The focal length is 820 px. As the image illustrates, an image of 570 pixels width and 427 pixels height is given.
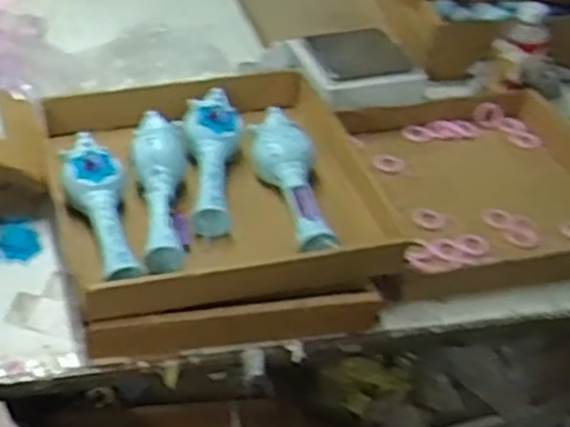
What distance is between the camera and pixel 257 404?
120.9cm

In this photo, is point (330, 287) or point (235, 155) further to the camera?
point (235, 155)

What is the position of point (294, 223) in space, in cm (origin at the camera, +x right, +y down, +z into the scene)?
(0.9, 1.3, 104.8)

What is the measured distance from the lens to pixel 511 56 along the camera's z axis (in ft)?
4.555

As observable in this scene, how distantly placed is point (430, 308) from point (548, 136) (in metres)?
0.445

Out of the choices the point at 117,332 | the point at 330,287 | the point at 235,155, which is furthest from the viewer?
the point at 235,155

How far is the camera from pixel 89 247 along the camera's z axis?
38.07 inches

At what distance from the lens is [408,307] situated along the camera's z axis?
1050mm

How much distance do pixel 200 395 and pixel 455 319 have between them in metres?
0.373

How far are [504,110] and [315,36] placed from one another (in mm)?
360

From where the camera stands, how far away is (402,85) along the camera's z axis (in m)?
1.327

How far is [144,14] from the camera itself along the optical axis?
147.2cm

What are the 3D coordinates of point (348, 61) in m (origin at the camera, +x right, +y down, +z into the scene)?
(0.109, -0.276, 1.546)

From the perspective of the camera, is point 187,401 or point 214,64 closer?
point 187,401

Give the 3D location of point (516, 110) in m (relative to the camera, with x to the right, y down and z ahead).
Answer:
(0.365, -0.167, 1.427)

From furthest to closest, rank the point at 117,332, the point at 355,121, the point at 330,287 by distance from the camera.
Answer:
the point at 355,121, the point at 330,287, the point at 117,332

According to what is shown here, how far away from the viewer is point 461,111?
1.356m

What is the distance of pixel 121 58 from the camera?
1.288 m

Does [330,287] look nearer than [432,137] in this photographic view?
Yes

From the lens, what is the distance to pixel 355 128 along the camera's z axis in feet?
4.328

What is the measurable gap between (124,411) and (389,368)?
1.659 ft

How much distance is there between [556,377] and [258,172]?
810mm

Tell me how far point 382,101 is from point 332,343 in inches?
18.38
